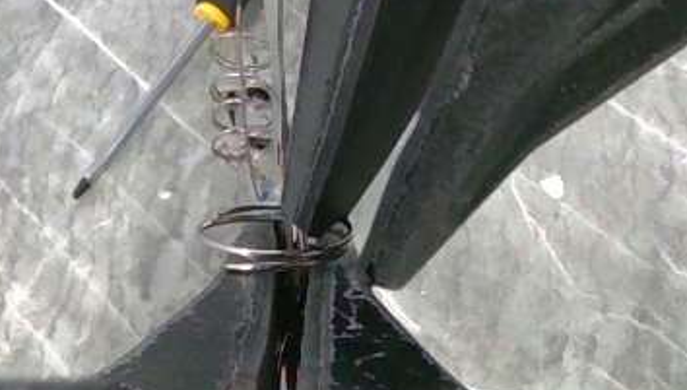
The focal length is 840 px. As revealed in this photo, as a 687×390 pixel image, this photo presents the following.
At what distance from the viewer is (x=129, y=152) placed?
14.40 inches

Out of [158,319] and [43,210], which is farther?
[43,210]

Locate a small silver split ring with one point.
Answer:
(276, 239)

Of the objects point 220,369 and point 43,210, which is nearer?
point 220,369

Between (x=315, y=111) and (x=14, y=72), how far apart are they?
1.063ft

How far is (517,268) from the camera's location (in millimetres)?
328

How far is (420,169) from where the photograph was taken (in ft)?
0.334

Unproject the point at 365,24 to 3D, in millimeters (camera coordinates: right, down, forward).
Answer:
(3, -20, 96)

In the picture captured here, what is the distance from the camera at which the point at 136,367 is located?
8.5 cm

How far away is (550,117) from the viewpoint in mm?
111

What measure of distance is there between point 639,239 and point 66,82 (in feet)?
0.851

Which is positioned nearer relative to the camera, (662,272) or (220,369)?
(220,369)

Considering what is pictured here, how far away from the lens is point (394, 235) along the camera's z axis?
0.359 ft

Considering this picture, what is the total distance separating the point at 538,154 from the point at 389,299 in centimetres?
8.7

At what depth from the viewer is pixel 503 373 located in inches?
12.28

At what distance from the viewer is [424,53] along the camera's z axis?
105 mm

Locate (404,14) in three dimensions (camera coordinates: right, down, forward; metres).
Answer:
(0.007, -0.021, 0.098)

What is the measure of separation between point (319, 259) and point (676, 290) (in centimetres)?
24.0
